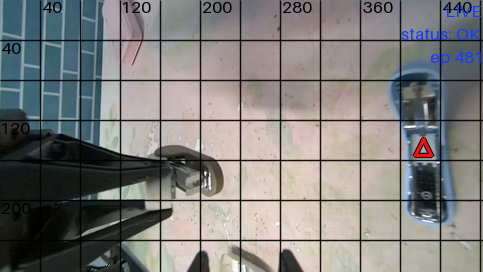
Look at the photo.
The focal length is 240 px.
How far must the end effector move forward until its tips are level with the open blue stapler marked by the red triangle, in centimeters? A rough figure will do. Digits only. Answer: 8
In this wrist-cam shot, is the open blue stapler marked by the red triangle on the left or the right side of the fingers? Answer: right
